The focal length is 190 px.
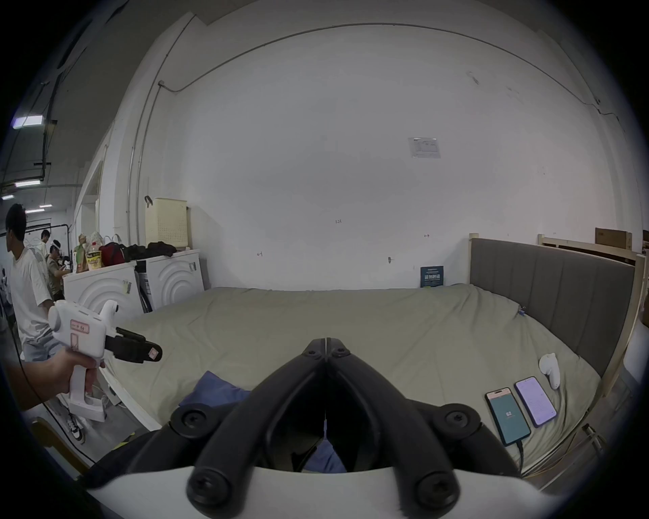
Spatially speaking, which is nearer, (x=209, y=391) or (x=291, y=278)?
(x=209, y=391)

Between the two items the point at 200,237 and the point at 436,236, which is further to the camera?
the point at 200,237

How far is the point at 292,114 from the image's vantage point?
127.0 cm

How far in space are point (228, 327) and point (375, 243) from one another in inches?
40.76

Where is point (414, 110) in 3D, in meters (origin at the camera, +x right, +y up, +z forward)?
(0.689, 1.150, 1.075)

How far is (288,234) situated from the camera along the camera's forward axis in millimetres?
1416

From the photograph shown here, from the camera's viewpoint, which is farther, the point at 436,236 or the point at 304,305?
the point at 436,236

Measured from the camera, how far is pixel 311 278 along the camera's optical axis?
142.1 cm

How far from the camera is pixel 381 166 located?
3.967ft

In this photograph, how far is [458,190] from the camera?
1102mm

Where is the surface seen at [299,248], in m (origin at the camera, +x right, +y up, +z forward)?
(-0.188, 0.086, 1.412)

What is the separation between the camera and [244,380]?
442mm

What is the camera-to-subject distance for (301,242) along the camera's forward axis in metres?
1.40

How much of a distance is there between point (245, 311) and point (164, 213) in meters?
1.23

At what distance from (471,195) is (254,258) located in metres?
1.76

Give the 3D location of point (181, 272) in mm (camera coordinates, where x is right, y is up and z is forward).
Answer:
(-1167, -103, 1277)

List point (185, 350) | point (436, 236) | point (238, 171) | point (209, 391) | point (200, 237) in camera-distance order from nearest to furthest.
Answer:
point (209, 391)
point (185, 350)
point (436, 236)
point (238, 171)
point (200, 237)

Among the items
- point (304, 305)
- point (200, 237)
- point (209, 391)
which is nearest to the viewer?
point (209, 391)

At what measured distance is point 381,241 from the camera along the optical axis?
128.3 cm

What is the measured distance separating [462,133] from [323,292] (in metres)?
1.62

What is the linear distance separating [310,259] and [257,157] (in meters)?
0.95

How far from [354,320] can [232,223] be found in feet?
4.26

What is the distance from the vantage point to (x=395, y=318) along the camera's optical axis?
0.77 meters
